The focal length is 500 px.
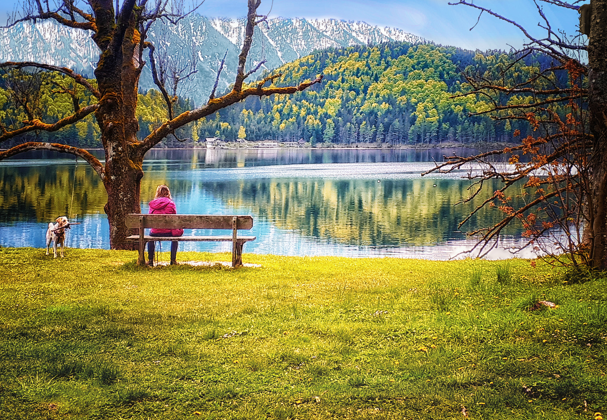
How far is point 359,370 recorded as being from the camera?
5.26 meters

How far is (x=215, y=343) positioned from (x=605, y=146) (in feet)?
21.4

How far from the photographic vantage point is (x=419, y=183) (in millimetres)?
60342

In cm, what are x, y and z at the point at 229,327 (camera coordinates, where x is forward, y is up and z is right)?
(661, -155, -97)

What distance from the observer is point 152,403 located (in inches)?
178

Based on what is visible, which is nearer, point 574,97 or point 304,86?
point 574,97

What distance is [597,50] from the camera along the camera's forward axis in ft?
25.8

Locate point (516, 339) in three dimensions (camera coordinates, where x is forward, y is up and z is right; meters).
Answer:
(5.87, -1.51, 2.50)

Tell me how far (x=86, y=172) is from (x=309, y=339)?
243ft

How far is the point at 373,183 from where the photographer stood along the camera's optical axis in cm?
6172

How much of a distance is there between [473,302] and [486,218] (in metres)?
29.5

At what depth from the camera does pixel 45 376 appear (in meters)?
5.03

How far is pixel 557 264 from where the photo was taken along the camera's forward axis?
9.33 metres

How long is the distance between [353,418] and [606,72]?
6.74m

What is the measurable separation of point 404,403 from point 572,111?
6264 mm

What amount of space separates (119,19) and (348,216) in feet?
87.7

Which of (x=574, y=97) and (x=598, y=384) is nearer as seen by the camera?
(x=598, y=384)

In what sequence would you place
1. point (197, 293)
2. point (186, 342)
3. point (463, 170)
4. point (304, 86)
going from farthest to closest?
point (463, 170) > point (304, 86) > point (197, 293) > point (186, 342)

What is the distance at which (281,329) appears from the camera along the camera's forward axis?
659 cm

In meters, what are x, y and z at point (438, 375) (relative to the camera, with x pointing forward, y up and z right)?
(5.09, -1.68, 1.38)

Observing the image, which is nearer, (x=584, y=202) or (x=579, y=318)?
(x=579, y=318)

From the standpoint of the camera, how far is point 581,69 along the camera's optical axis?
7858 mm

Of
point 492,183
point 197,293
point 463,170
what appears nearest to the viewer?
point 197,293
